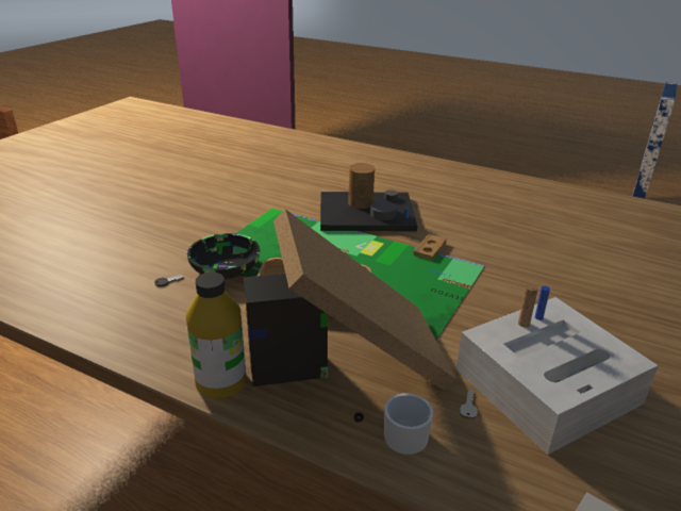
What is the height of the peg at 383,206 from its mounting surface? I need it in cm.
1.6 centimetres.
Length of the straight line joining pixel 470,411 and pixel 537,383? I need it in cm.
8.2 centimetres.
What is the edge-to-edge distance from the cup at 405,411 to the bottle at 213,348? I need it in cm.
17.1 centimetres.
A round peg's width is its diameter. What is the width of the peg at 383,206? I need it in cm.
4.4 centimetres.
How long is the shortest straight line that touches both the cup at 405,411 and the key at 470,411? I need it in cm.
4.8 centimetres.
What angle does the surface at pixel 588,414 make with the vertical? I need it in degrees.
0°.
